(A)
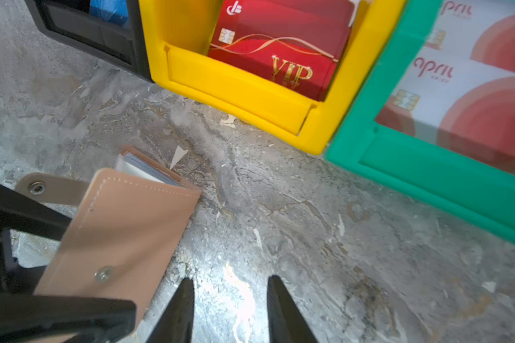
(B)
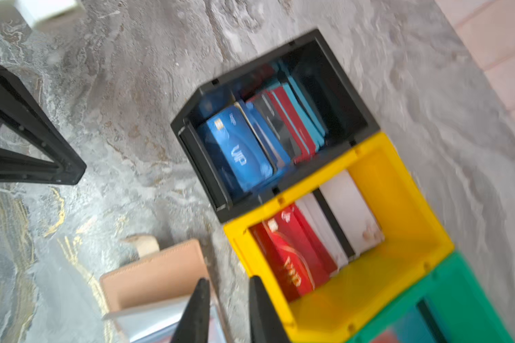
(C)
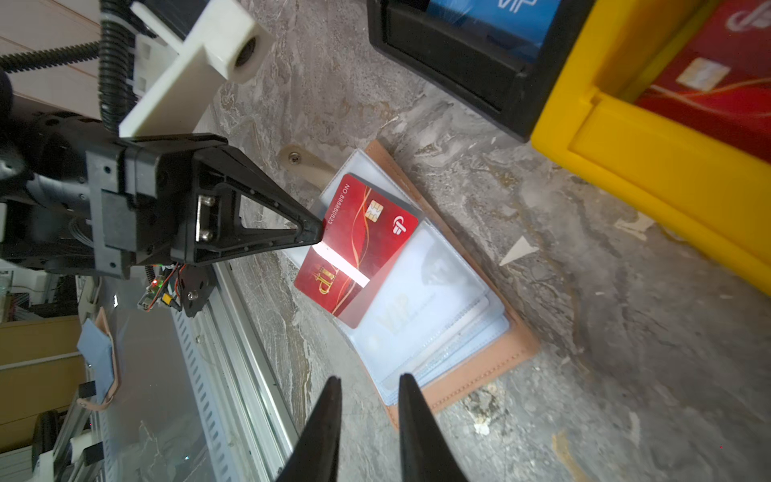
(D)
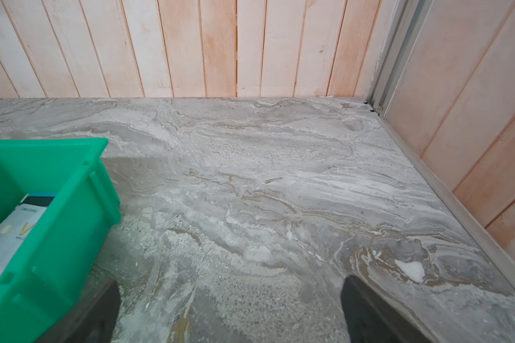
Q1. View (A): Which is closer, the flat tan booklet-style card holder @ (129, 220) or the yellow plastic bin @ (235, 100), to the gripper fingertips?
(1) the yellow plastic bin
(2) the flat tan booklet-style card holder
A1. 2

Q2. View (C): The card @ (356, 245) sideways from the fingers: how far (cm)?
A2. Left 1.0 cm.

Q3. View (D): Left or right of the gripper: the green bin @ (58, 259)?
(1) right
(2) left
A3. 2

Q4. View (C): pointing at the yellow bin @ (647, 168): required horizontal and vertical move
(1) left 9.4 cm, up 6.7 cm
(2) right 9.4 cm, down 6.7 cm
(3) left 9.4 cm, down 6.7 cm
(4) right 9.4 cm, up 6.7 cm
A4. 4

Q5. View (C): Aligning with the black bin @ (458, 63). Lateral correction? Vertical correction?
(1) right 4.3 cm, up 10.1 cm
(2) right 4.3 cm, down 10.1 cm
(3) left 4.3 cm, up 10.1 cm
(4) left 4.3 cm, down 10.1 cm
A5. 1

